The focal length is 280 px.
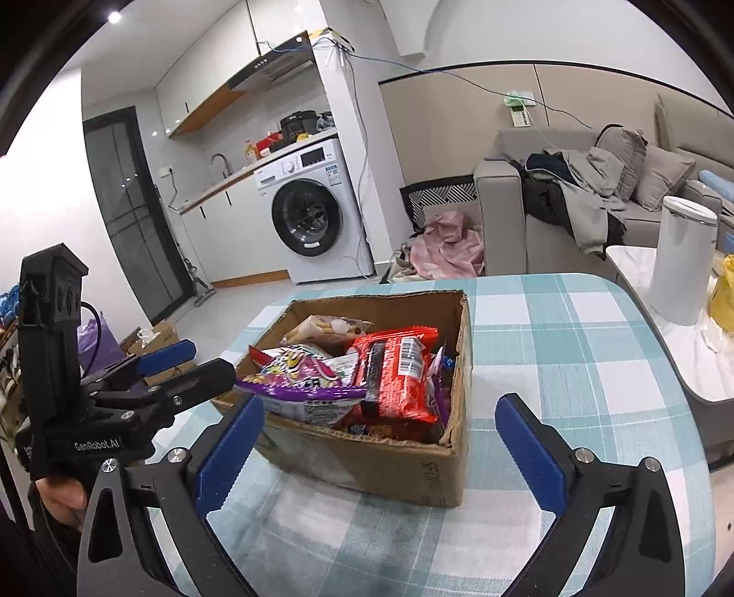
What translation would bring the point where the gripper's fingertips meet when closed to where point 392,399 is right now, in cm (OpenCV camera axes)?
(0.8, 2.0, 5.9)

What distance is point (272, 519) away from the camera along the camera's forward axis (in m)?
0.22

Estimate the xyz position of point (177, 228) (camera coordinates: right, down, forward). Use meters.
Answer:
(-2.239, -0.981, 2.415)

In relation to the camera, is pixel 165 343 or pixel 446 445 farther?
pixel 165 343

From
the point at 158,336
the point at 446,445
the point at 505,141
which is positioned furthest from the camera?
the point at 505,141

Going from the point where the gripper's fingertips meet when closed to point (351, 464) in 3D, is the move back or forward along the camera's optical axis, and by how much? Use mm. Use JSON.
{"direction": "forward", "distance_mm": 58}

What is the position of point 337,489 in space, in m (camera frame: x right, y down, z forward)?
(-0.042, 0.170, 0.239)

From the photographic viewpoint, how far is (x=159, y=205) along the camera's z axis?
215.2 centimetres

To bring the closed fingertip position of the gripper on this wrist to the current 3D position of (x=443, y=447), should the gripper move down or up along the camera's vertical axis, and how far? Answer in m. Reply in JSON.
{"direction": "down", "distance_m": 0.036}

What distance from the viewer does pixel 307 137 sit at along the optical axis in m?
1.66

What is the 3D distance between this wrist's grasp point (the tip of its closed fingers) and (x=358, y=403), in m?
0.06

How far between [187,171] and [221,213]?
3.294ft

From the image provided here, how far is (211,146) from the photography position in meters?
2.41

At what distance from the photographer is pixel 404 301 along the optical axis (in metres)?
0.30

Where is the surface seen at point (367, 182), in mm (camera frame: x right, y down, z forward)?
(-85, -915, 1758)

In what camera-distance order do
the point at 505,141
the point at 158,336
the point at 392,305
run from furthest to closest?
the point at 505,141, the point at 158,336, the point at 392,305

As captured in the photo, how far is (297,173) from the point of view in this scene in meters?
1.79

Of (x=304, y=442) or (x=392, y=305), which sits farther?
(x=392, y=305)

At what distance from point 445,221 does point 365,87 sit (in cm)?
131.4

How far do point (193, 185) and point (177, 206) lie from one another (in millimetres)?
345

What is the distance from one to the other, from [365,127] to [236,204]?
1331 mm

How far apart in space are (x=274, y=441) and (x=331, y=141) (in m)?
1.91

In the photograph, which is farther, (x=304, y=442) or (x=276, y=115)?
(x=276, y=115)

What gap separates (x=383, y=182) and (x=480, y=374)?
1892 mm

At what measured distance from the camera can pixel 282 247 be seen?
7.468 feet

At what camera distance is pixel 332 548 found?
0.608 ft

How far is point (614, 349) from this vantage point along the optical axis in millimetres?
276
